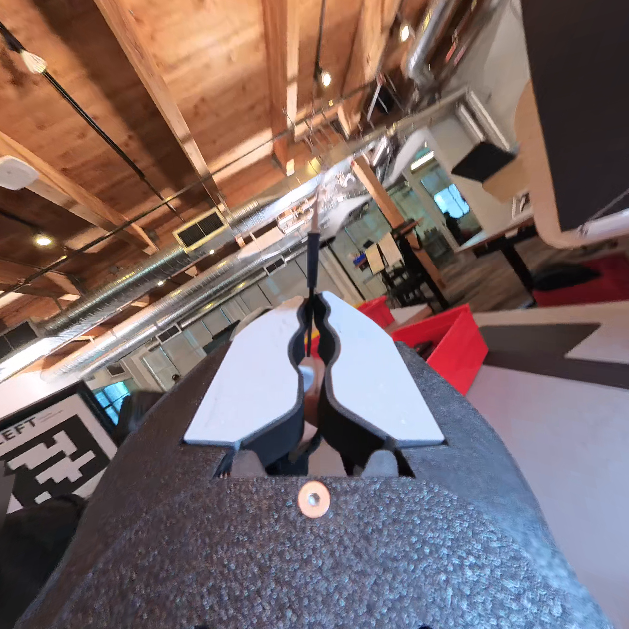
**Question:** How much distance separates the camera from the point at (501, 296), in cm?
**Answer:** 277.7 cm.

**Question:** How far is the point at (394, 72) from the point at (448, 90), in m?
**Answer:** Looks like 1.004 m.

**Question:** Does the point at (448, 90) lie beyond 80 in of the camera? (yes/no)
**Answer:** Yes.

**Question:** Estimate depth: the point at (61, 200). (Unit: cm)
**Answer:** It's 239.4 cm away.

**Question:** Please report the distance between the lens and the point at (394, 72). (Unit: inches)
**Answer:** Roughly 171.3 in from the viewpoint.

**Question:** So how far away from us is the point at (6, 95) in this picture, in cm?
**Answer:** About 186.5 cm.

